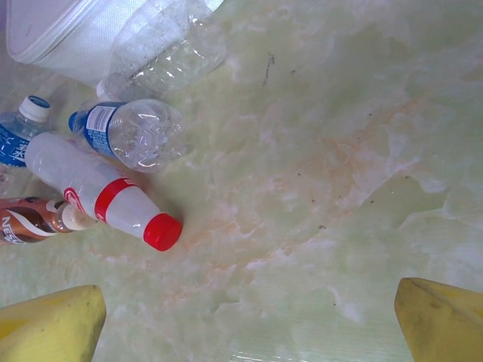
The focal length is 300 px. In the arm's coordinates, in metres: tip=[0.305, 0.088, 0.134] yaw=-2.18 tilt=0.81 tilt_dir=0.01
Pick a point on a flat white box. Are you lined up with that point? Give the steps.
Flat white box: pixel (60, 30)
Where the gripper would land, going straight down: (344, 264)
Gap right in the image ~ -0.200 m
Gap up in the image ~ 0.201 m
Image right, in the arm's axes = (cos(yaw), sin(yaw)) = (cos(-2.18), sin(-2.18)) = (-0.572, -0.820)
Image up, in the arm's axes = (-sin(yaw), cos(yaw)) = (0.820, -0.572)
Move = gap right * image right + gap up * image up = -0.200 * (-0.572, -0.820) + 0.201 * (0.820, -0.572) = (0.279, 0.049) m
Target = tip + move = (0.305, 0.088) + (0.279, 0.049) = (0.584, 0.137) m
Distance to move = sqrt(0.279**2 + 0.049**2) = 0.283 m
Lined up (within 0.02 m)? 0.283 >= 0.02, so no
